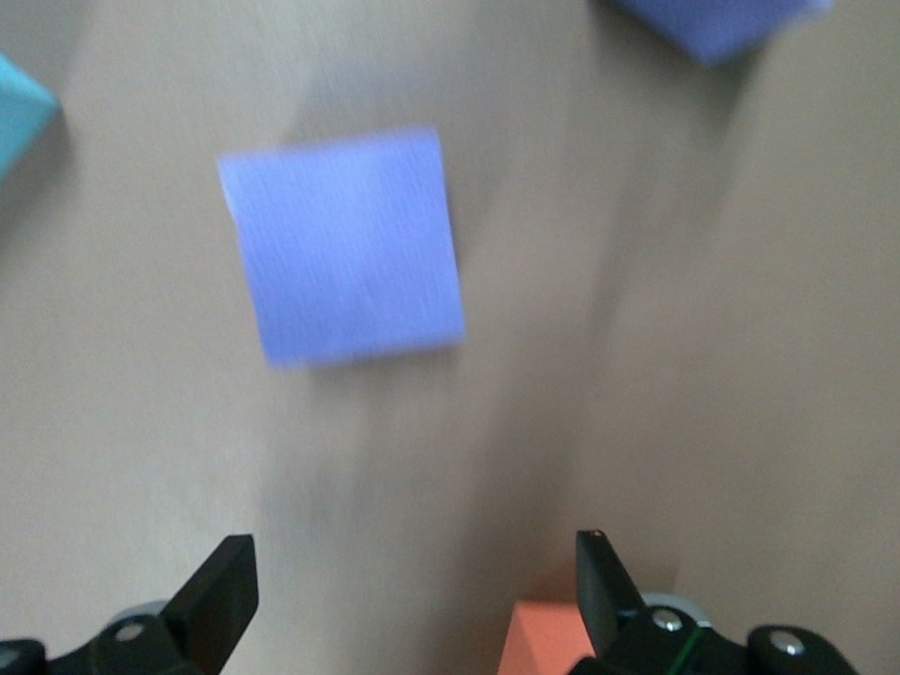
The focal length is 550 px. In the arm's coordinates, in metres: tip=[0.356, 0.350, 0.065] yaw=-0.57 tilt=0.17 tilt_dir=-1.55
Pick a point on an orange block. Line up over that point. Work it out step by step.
Orange block: pixel (549, 640)
Where the gripper would land: (409, 438)
Gap right in the image ≈ 0.058 m
Gap up in the image ≈ -0.095 m
Image right, in the arm's axes = (cos(yaw), sin(yaw)) = (cos(-0.57), sin(-0.57)) = (0.842, -0.540)
Image up, in the arm's axes = (-sin(yaw), cos(yaw)) = (0.540, 0.842)
Move = gap right × image right + gap up × image up = 0.058 × (0.842, -0.540) + (-0.095) × (0.540, 0.842) = (-0.002, -0.111) m
Goal = tip + move = (0.356, 0.350) + (-0.002, -0.111) = (0.354, 0.239) m
Distance to move = √((-0.002)² + (-0.111)²) = 0.111 m
Lined up already (within 0.02 m)? 0.111 ≥ 0.02, so no
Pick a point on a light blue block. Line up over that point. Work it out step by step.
Light blue block: pixel (30, 106)
Where the gripper would land: (409, 438)
Gap right in the image ≈ -0.118 m
Gap up in the image ≈ 0.130 m
Image right, in the arm's axes = (cos(yaw), sin(yaw)) = (cos(-0.57), sin(-0.57)) = (0.842, -0.540)
Image up, in the arm's axes = (-sin(yaw), cos(yaw)) = (0.540, 0.842)
Move = gap right × image right + gap up × image up = -0.118 × (0.842, -0.540) + 0.130 × (0.540, 0.842) = (-0.029, 0.173) m
Goal = tip + move = (0.356, 0.350) + (-0.029, 0.173) = (0.327, 0.523) m
Distance to move = √((-0.029)² + 0.173²) = 0.175 m
Lined up already (within 0.02 m)? 0.175 ≥ 0.02, so no
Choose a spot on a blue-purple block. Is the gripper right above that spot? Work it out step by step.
Blue-purple block: pixel (345, 239)
Where the gripper would land: (409, 438)
Gap right in the image ≈ -0.017 m
Gap up in the image ≈ 0.089 m
Image right, in the arm's axes = (cos(yaw), sin(yaw)) = (cos(-0.57), sin(-0.57)) = (0.842, -0.540)
Image up, in the arm's axes = (-sin(yaw), cos(yaw)) = (0.540, 0.842)
Move = gap right × image right + gap up × image up = -0.017 × (0.842, -0.540) + 0.089 × (0.540, 0.842) = (0.034, 0.084) m
Goal = tip + move = (0.356, 0.350) + (0.034, 0.084) = (0.390, 0.434) m
Distance to move = √(0.034² + 0.084²) = 0.091 m
Lined up (within 0.02 m)? 0.091 ≥ 0.02, so no
